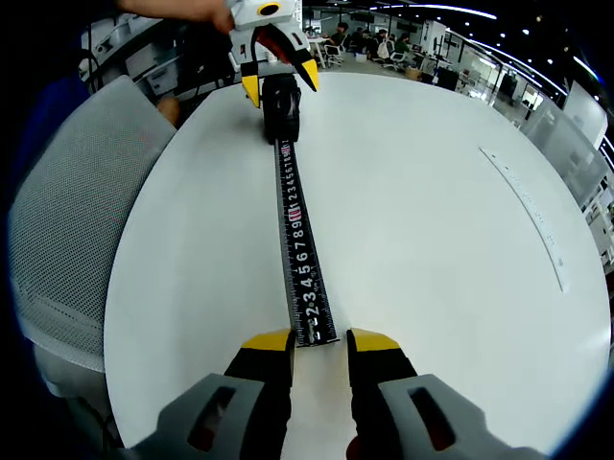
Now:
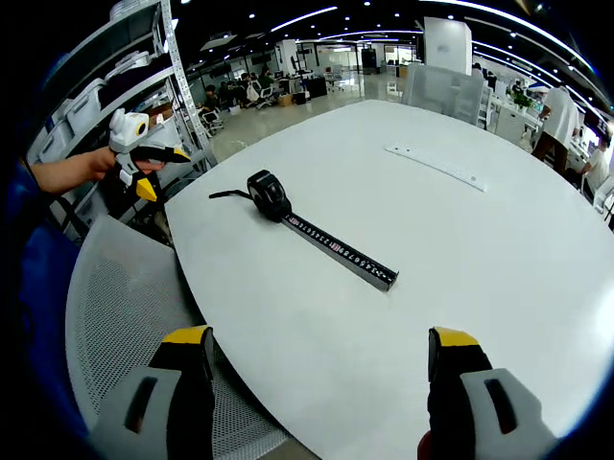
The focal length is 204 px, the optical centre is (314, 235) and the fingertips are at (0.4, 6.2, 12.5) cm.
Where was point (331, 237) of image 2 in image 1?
[301, 195]
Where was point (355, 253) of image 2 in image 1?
[305, 235]
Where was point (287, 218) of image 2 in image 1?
[281, 144]
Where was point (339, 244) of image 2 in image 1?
[301, 212]
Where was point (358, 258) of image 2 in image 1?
[302, 244]
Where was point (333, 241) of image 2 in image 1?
[299, 202]
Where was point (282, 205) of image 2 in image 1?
[288, 123]
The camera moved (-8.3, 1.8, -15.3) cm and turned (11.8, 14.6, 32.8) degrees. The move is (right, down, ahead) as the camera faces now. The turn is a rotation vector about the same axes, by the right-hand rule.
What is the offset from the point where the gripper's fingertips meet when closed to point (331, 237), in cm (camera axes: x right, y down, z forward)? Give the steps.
Same point in image 1: (301, 195)
Lens distortion: small
With the camera's turn undone = (301, 195) rotated by (-11.8, -14.6, -32.8) degrees = (241, 263)
Disparity in x = 241 − 331 = -90 px
Pixels from centre = 241 − 314 = -73 px
Depth = (focal length × move right − pixels from centre × move ahead) / disparity = (204 × (-8.3) − (-73) × (-15.3)) / (-90) = (-1693.2 − 1116.9) / (-90) = -2810.1 / (-90) = 31.2 cm
Right of the camera = (x − centre x) × depth / focal length = (331 − 314) × 31.2 / 204 = 2.6 cm
Down from the camera = (y − centre y) × depth / focal length = (237 − 235) × 31.2 / 204 = 0.3 cm
Offset = (right, down, depth) − fingertips = (2.6, 0.3, 31.2) − (0.4, 6.2, 12.5) = (2.2, -5.9, 18.7) cm
Between the fingers? no
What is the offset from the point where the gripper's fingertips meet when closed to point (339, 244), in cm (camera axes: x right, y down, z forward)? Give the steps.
Same point in image 1: (301, 212)
Lens distortion: small
With the camera's turn undone = (301, 212) rotated by (-11.8, -14.6, -32.8) degrees = (250, 279)
Disparity in x = 250 − 339 = -89 px
Pixels from centre = 250 − 314 = -64 px
Depth = (focal length × move right − pixels from centre × move ahead) / disparity = (204 × (-8.3) − (-64) × (-15.3)) / (-89) = (-1693.2 − 979.2) / (-89) = -2672.4 / (-89) = 30.0 cm
Right of the camera = (x − centre x) × depth / focal length = (339 − 314) × 30.0 / 204 = 3.7 cm
Down from the camera = (y − centre y) × depth / focal length = (244 − 235) × 30.0 / 204 = 1.3 cm
Offset = (right, down, depth) − fingertips = (3.7, 1.3, 30.0) − (0.4, 6.2, 12.5) = (3.3, -4.9, 17.5) cm
Between the fingers? no
